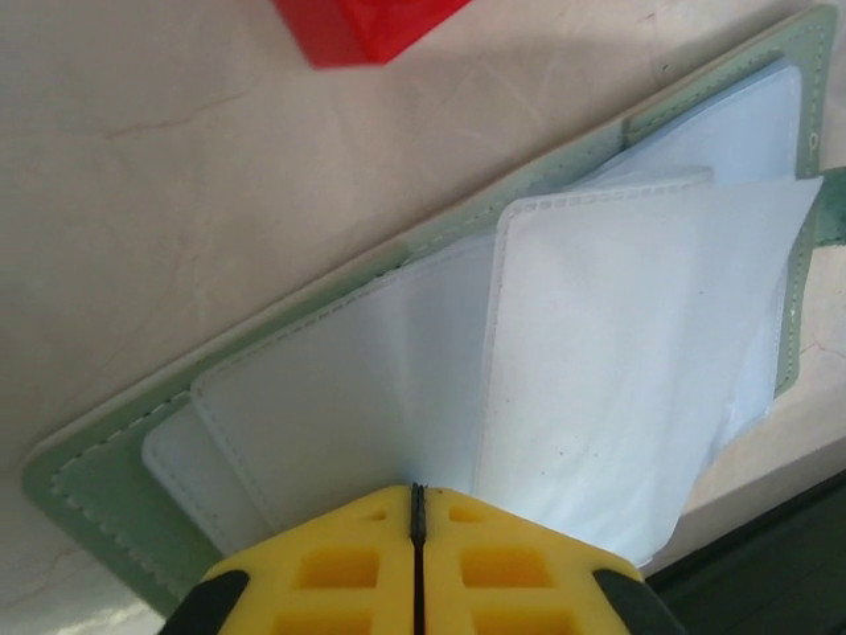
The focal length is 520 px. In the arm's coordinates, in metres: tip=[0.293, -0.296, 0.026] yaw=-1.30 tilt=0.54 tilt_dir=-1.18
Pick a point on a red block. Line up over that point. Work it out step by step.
Red block: at (336, 32)
Spot straight below the gripper: (408, 502)
Offset right in the image ≈ -0.015 m
Offset up in the image ≈ 0.075 m
Image right, in the arm's axes = (cos(yaw), sin(yaw)) = (cos(-1.30), sin(-1.30)) = (0.267, -0.964)
Image up, in the arm's axes = (-sin(yaw), cos(yaw)) = (0.964, 0.267)
Move = offset right × image right + offset up × image up = -0.015 × (0.267, -0.964) + 0.075 × (0.964, 0.267) = (0.068, 0.034) m
New position = tip + move = (0.293, -0.296) + (0.068, 0.034) = (0.361, -0.262) m
Distance to move = √(0.068² + 0.034²) = 0.076 m
Lined up already (within 0.02 m)? 0.076 ≥ 0.02, so no
